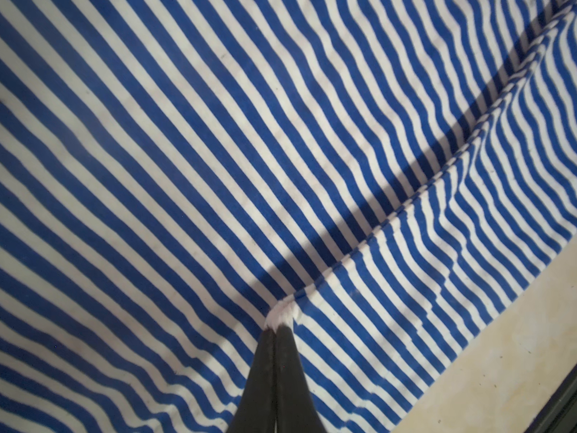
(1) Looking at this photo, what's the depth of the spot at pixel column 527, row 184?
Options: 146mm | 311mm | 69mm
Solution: 146mm
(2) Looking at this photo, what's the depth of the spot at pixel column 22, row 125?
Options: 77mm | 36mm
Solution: 77mm
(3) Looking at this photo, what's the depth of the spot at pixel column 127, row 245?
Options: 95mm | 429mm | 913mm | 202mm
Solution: 95mm
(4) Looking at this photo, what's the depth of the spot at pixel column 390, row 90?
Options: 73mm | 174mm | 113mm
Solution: 113mm
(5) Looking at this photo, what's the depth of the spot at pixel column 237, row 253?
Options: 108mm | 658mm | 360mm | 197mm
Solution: 108mm
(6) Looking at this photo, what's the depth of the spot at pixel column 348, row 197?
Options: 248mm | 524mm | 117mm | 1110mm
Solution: 117mm
